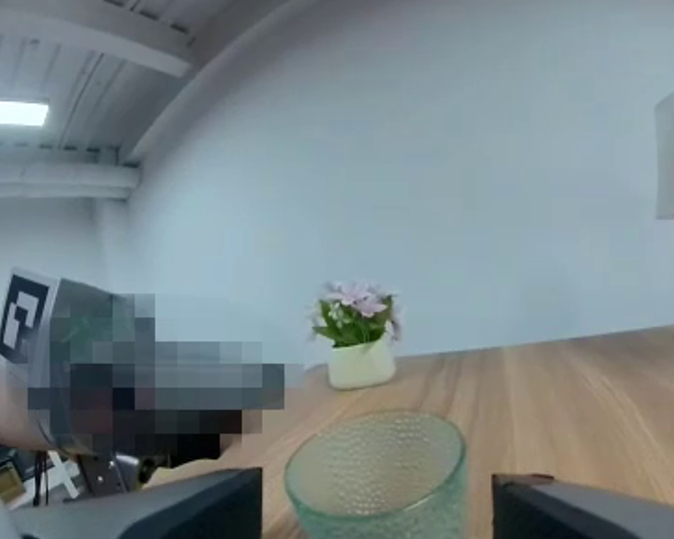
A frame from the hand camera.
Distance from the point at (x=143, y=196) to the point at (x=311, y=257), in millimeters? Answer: 1836 millimeters
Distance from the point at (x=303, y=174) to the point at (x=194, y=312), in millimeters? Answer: 1254 millimeters
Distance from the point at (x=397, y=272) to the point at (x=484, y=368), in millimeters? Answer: 781 millimeters
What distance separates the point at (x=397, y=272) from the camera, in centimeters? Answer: 115.1 centimeters
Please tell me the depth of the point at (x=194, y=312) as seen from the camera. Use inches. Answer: 75.2 inches
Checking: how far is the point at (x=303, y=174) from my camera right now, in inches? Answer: 54.0 inches
